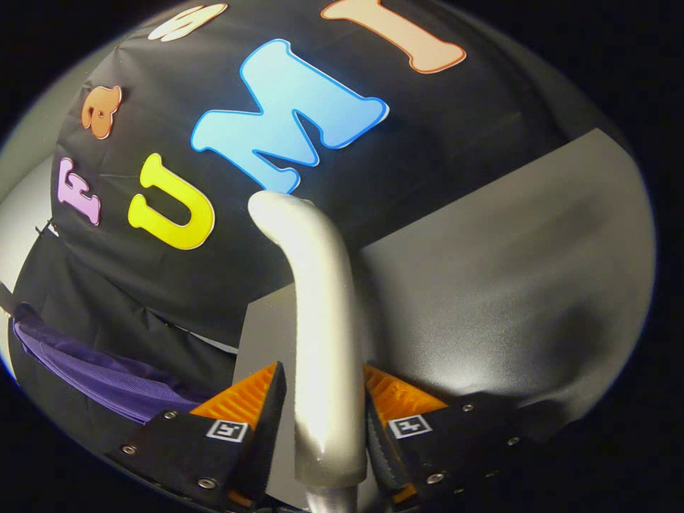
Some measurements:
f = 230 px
If I'm looking through this camera, how far away is the silver garment steamer @ [320, 314]?
4.4 inches, roughly.
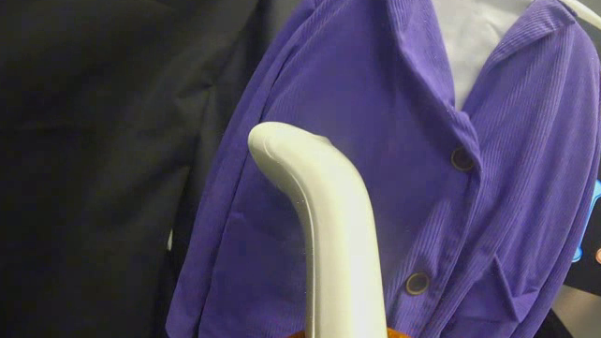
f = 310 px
If I'm looking through this camera, how far away is the garment steamer @ [336, 272]?
4.2 inches, roughly.
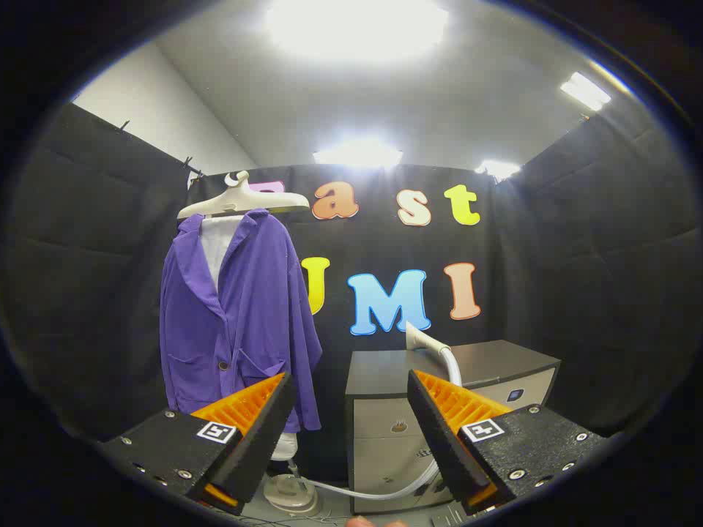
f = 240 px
If I'm looking through this camera, how far away is the dark-topped cabinet @ [504, 362]?
17.9 inches, roughly.
